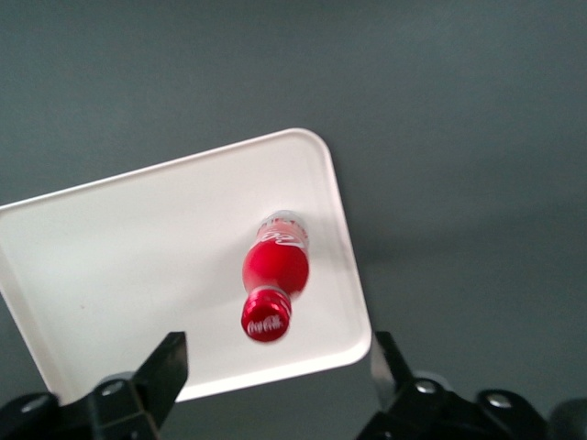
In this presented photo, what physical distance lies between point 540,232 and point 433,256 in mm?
111

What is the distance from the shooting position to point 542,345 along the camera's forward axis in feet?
1.270

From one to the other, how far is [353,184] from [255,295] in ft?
0.627

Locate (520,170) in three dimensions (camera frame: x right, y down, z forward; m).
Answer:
(0.216, -0.049, 0.339)

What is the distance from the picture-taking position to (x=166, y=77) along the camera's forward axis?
316 millimetres

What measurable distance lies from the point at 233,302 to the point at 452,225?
23.5cm

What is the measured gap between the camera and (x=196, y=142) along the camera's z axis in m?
0.330

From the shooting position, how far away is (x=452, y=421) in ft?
0.295

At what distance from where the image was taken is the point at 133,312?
0.367 meters

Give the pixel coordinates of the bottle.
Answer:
[275,280]

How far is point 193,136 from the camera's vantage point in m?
0.328

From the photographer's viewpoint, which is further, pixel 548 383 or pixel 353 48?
pixel 548 383

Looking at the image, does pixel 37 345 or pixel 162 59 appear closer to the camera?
pixel 162 59

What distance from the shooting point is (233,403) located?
1.314ft

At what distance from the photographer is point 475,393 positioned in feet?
1.320

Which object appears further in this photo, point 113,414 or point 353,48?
point 353,48

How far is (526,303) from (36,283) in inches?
20.14

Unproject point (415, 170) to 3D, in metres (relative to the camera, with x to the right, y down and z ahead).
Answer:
(0.112, -0.048, 0.338)
